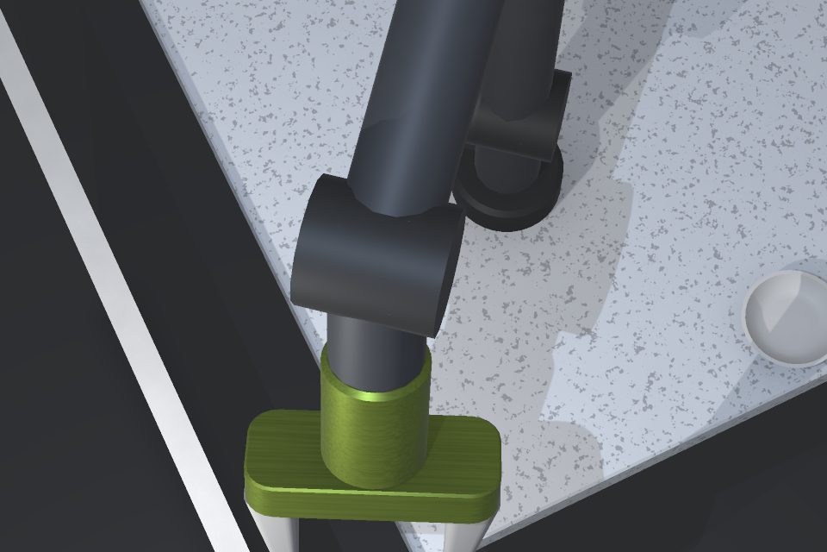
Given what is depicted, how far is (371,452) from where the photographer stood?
3.126ft

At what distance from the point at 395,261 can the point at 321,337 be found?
1.771 ft

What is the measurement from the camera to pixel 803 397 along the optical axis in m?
2.244

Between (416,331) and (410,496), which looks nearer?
(416,331)

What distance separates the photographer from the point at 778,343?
54.58 inches

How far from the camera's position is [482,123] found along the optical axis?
1293mm

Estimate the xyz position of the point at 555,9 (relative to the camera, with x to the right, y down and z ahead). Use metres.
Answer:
(0.089, -0.167, 1.178)

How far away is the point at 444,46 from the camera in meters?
0.861

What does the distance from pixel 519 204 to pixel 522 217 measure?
0.010 meters

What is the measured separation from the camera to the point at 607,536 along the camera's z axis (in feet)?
7.165

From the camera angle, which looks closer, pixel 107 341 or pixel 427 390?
pixel 427 390

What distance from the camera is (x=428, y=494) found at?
97.7cm

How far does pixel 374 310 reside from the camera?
2.869ft

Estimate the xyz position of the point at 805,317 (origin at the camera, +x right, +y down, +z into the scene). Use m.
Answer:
(0.291, 0.031, 1.394)

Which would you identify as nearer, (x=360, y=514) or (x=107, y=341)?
(x=360, y=514)

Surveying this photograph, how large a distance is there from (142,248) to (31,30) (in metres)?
0.344

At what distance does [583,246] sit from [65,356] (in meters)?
1.018
